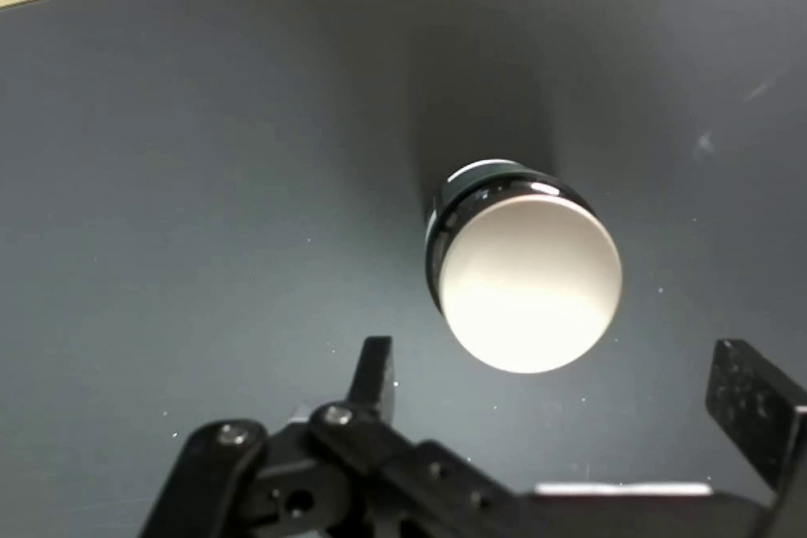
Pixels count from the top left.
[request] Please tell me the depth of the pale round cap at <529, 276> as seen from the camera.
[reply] About 17 cm from the camera.
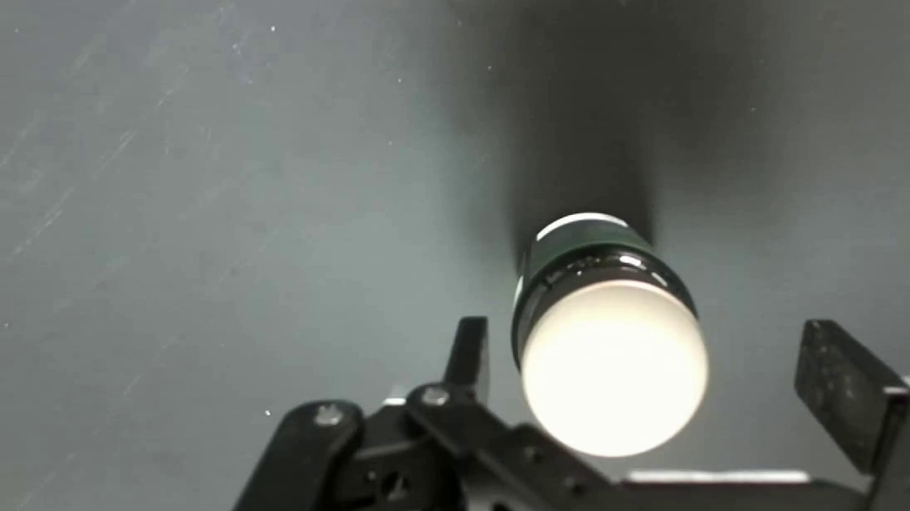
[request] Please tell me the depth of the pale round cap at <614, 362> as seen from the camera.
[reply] About 17 cm from the camera.
